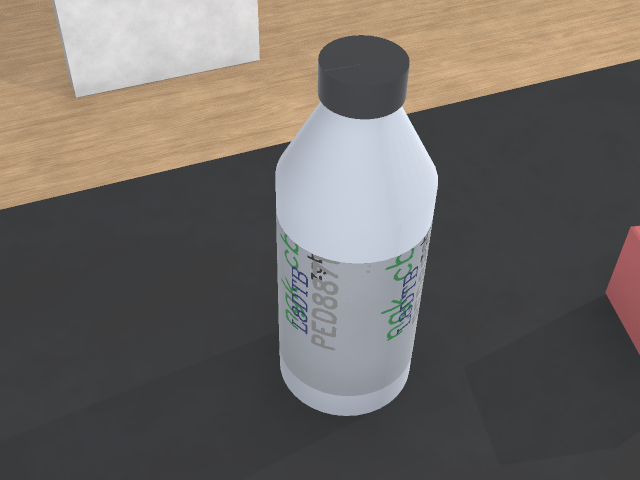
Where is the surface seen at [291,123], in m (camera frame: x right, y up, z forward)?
(-0.052, 0.213, 1.551)

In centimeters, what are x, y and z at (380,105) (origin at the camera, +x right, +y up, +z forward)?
(2.0, 4.3, 27.4)

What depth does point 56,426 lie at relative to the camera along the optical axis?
1.197 ft

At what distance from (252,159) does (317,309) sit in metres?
0.19

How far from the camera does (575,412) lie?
1.230 ft

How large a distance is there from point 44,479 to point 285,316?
0.389 feet

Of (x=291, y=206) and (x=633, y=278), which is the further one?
(x=633, y=278)

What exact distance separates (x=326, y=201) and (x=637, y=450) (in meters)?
0.18

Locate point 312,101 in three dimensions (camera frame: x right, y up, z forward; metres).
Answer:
(-0.014, 0.261, 1.600)

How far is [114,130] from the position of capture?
60.11 inches

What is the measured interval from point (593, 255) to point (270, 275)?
0.553ft

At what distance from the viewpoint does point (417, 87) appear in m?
1.64

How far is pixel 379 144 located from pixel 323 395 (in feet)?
0.42

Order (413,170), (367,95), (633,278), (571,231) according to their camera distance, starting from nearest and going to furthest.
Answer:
1. (367,95)
2. (413,170)
3. (633,278)
4. (571,231)

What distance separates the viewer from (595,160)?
0.50m

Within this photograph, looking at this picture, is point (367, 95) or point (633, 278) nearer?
point (367, 95)

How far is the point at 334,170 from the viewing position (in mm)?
287

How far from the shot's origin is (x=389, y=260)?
30.6cm

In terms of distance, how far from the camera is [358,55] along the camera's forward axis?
0.919 ft

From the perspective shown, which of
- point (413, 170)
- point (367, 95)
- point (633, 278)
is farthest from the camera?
point (633, 278)

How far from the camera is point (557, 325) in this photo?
0.41m

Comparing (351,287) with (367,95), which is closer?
(367,95)

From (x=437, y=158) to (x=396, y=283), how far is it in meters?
0.20
